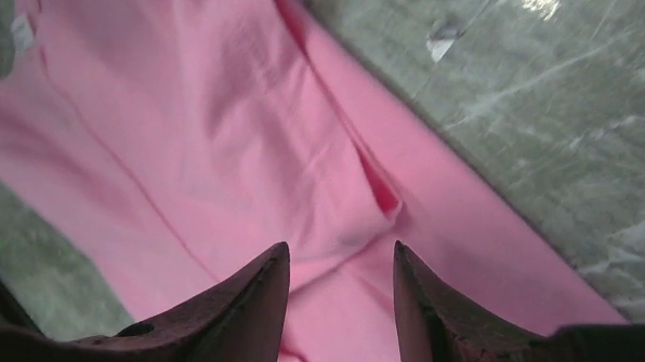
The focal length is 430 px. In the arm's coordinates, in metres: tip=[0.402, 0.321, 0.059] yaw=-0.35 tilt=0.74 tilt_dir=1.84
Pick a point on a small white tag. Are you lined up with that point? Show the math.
Small white tag: at (23, 32)
Spot straight below the gripper: (374, 229)
Error right in the image ≈ -0.251 m
Error up in the image ≈ 0.085 m
Image right, in the arm's axes = (cos(yaw), sin(yaw)) = (cos(-0.35), sin(-0.35)) = (0.939, -0.343)
Image up, in the arm's axes = (-sin(yaw), cos(yaw)) = (0.343, 0.939)
Move = error right * image right + error up * image up = -0.251 * (0.939, -0.343) + 0.085 * (0.343, 0.939) = (-0.207, 0.166) m
New position = tip + move = (0.402, 0.321) + (-0.207, 0.166) = (0.195, 0.487) m
Length of the move = sqrt((-0.207)^2 + 0.166^2) = 0.265 m
Lined up (within 0.02 m)? 0.265 >= 0.02, so no
